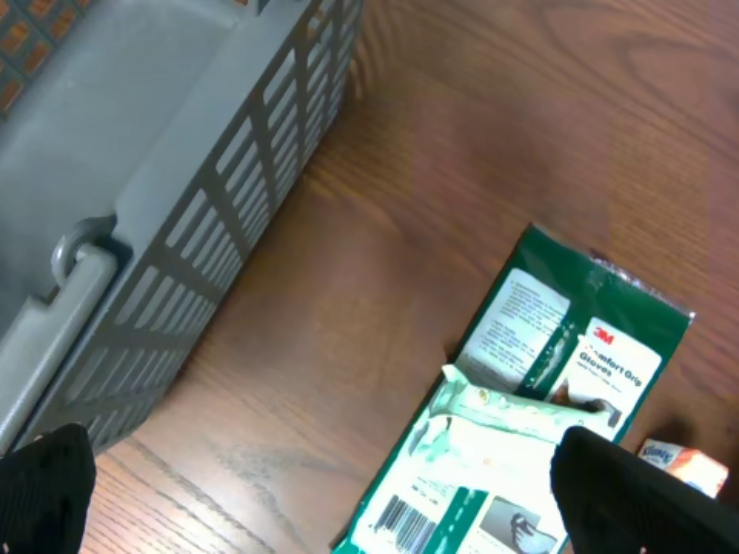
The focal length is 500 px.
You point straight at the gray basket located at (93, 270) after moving 6.0 cm left and 1.5 cm up.
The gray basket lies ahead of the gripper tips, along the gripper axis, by 5.1 cm.
